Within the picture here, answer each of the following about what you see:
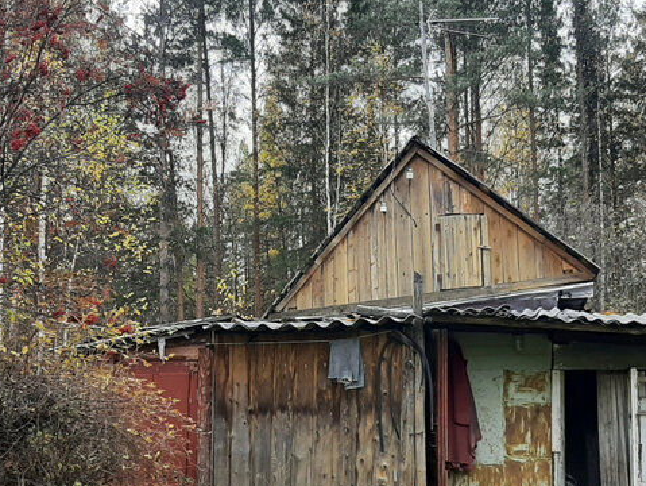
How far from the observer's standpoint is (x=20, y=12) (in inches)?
179

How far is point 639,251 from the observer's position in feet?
65.0

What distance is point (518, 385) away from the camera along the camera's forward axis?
26.2ft

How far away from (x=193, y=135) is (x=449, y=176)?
35.3 ft

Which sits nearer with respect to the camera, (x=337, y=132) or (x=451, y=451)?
(x=451, y=451)

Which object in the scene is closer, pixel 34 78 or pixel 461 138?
pixel 34 78

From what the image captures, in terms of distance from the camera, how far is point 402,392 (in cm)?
747

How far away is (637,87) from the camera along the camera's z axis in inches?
964

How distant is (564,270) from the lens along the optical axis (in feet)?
40.1

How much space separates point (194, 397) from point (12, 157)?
4.46 metres

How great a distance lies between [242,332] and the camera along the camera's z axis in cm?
798

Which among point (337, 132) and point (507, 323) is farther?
point (337, 132)

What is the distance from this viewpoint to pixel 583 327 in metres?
7.03

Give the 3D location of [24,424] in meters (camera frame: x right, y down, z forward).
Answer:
(-1.87, 1.14, 4.32)

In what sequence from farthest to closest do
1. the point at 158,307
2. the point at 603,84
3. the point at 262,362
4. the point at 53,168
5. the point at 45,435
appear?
the point at 603,84 → the point at 158,307 → the point at 262,362 → the point at 53,168 → the point at 45,435

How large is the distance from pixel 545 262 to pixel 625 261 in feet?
28.8

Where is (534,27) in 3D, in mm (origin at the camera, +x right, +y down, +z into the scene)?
(6553, -6591, 23806)

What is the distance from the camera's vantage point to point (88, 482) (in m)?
4.43

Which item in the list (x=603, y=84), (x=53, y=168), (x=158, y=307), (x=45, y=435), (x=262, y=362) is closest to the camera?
(x=45, y=435)

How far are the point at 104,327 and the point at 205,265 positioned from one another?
1473cm

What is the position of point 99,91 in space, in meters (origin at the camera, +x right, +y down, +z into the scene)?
(-1.58, -1.05, 5.15)

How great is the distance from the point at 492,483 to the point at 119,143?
533cm

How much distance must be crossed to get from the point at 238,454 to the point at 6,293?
13.5 ft
